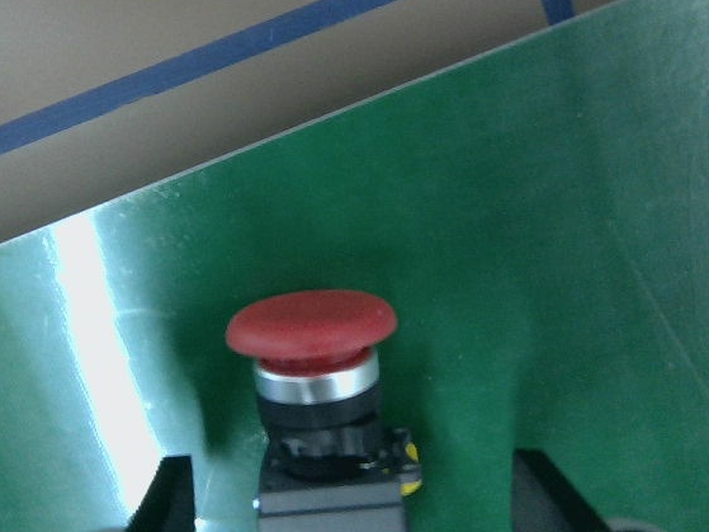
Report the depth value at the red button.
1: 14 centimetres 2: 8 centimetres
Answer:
1: 14 centimetres
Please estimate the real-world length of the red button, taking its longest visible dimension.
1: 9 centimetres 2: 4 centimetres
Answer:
2: 4 centimetres
